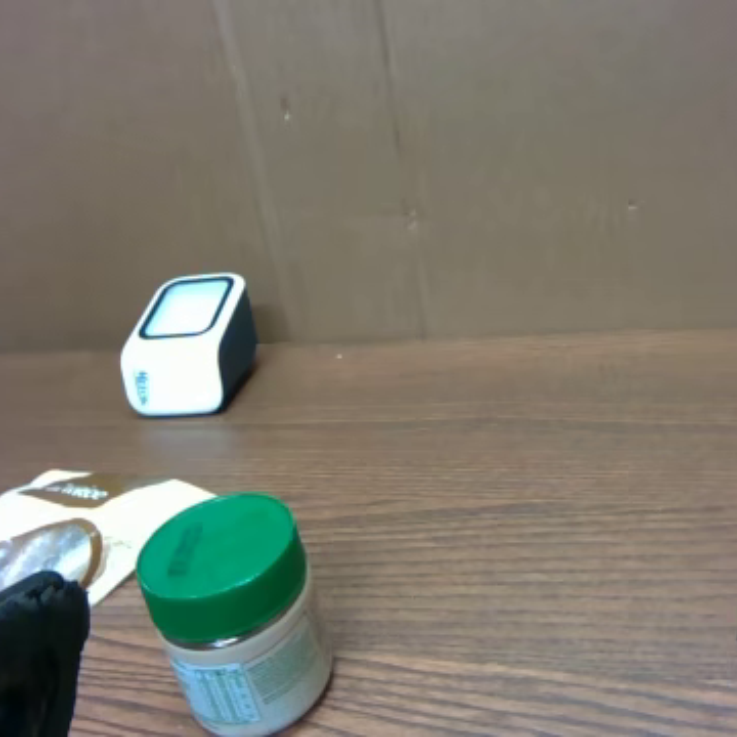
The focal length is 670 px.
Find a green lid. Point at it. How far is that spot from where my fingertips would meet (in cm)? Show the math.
Where the fingertips would meet: at (424, 609), depth ≈ 9.5 cm
Green lid: at (220, 564), depth ≈ 26.3 cm
Ahead = object depth − fingertip depth = 26.3 − 9.5 = 16.8 cm
Right of the fingertips ≈ -8.1 cm
Down from the fingertips ≈ 4.4 cm
Straight-line distance = √(ahead² + right² + down²) = √(16.8² + (-8.1)² + 4.4²) = 19.2 cm
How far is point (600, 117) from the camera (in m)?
0.539
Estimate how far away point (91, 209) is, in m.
0.694
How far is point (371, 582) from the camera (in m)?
0.363
